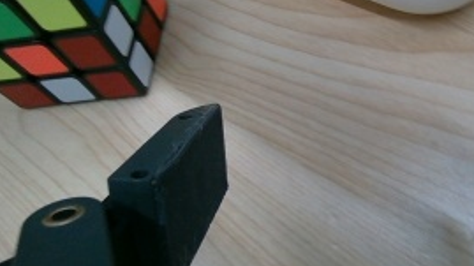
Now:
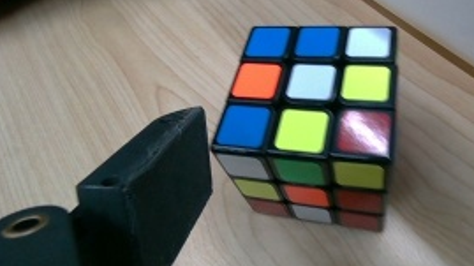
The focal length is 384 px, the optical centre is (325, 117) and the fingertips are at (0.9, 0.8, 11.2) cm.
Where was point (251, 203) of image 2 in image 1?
[6, 94]
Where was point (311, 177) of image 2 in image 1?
[13, 26]
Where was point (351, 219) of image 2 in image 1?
[105, 85]
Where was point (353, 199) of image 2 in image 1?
[80, 51]
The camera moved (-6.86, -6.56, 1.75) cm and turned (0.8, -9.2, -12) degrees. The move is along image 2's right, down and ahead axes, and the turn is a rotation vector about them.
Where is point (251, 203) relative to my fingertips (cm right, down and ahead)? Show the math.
In image 1: (6, 94)
Lens distortion: small
Without the rotation = (6, 94) rotated by (-0.8, 9.2, 12) degrees = (108, 49)
Disparity in y = 49 - 203 = -154 px
Pixels from centre = 49 - 117 = -68 px
Depth = (focal length × move down - pixels from centre × move ahead) / disparity = (384 × (-6.56) - (-68) × 1.75) / (-154) = (-2519.04 - (-119)) / (-154) = -2400.04 / (-154) = 15.6 cm
Right of the camera = (x - centre x) × depth / focal length = (251 - 325) × 15.6 / 384 = -3.0 cm
Down from the camera = (y - centre y) × depth / focal length = (203 - 117) × 15.6 / 384 = 3.5 cm
Offset = (right, down, depth) - fingertips = (-3.0, 3.5, 15.6) - (0.9, 0.8, 11.2) = (-3.9, 2.7, 4.4) cm
Between the fingers? no
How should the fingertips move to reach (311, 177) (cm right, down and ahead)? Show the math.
In image 1: (13, 26)
Lens distortion: small
Without the rotation = (13, 26) rotated by (-0.8, 9.2, 12) degrees = (126, -10)
Disparity in y = -10 - 177 = -187 px
Pixels from centre = -10 - 117 = -127 px
Depth = (focal length × move down - pixels from centre × move ahead) / disparity = (384 × (-6.56) - (-127) × 1.75) / (-187) = (-2519.04 - (-222.25)) / (-187) = -2296.79 / (-187) = 12.3 cm
Right of the camera = (x - centre x) × depth / focal length = (311 - 325) × 12.3 / 384 = -0.4 cm
Down from the camera = (y - centre y) × depth / focal length = (177 - 117) × 12.3 / 384 = 1.9 cm
Offset = (right, down, depth) - fingertips = (-0.4, 1.9, 12.3) - (0.9, 0.8, 11.2) = (-1.3, 1.1, 1.1) cm
Between the fingers? maybe
